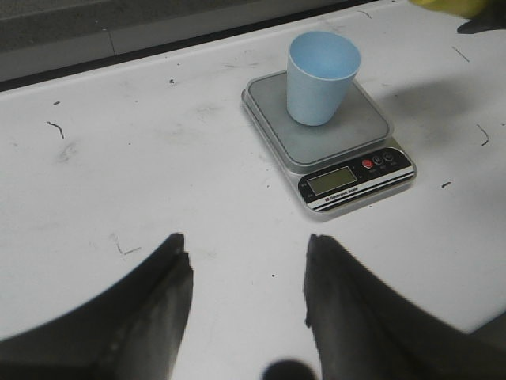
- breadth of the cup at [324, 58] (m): 0.067
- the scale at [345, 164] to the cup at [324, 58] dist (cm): 12.0
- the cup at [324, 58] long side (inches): 3.9
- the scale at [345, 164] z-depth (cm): 44.3
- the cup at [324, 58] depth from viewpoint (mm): 432
